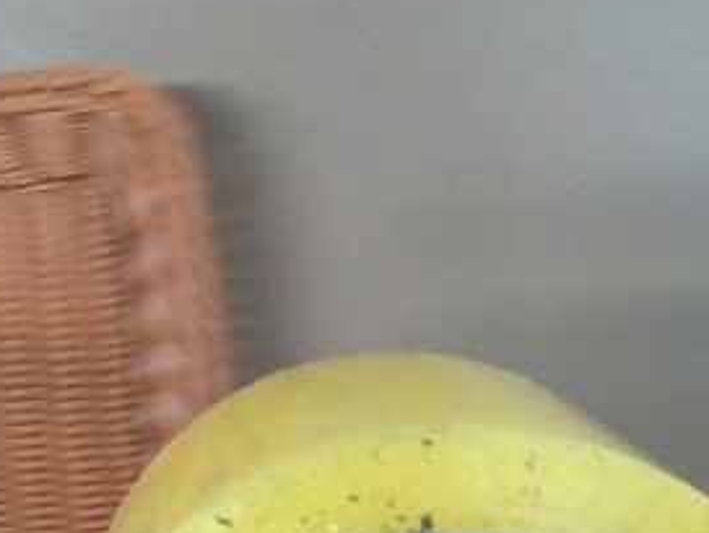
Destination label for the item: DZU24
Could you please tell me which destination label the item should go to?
The item should go to the destination labelled DZU24.
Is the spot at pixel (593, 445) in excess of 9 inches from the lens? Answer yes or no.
no
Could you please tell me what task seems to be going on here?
Unclear; possibly approaching or handling an object.
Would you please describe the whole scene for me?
A rounded yellow object with small dark specks rises from the bottom of the view. Part of a brown woven item, which looks like a basket, is at the left. Both are seen against a plain, smooth grey surface.
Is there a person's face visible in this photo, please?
No, there isn't.
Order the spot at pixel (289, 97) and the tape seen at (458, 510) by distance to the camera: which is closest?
tape seen at (458, 510)
